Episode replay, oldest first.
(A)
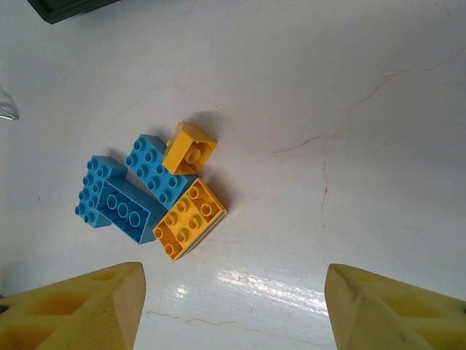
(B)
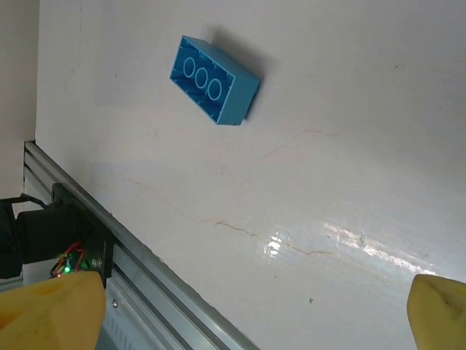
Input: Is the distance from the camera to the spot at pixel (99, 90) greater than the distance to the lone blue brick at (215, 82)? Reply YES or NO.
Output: YES.
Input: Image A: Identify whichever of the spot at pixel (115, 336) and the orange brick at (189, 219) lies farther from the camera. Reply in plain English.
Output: When the spot at pixel (115, 336) and the orange brick at (189, 219) are compared by camera distance, the farther is the orange brick at (189, 219).
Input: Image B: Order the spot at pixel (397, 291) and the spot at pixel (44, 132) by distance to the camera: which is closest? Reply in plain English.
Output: The nearer to the camera, of the spot at pixel (397, 291) and the spot at pixel (44, 132), is the spot at pixel (397, 291).
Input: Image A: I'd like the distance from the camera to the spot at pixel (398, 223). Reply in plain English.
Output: The depth at the spot at pixel (398, 223) is 16.4 centimetres.
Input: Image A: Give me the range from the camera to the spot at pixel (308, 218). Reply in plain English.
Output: The depth of the spot at pixel (308, 218) is 19.0 centimetres.
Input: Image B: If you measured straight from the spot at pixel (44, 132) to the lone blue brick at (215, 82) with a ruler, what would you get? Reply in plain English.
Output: distance from the spot at pixel (44, 132) to the lone blue brick at (215, 82) is roughly 47.8 centimetres
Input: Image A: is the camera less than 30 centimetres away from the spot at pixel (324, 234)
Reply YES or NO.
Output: YES.
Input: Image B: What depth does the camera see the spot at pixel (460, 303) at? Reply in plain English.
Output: From the lens, the spot at pixel (460, 303) is about 7.2 centimetres away.
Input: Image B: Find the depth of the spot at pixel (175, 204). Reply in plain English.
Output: The distance from the camera to the spot at pixel (175, 204) is 29.5 centimetres.
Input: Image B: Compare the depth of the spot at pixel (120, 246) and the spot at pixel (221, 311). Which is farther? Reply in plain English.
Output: From the camera's viewpoint, the farther of the spot at pixel (120, 246) and the spot at pixel (221, 311) is the spot at pixel (120, 246).
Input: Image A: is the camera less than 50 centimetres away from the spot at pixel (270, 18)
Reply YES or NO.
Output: YES.
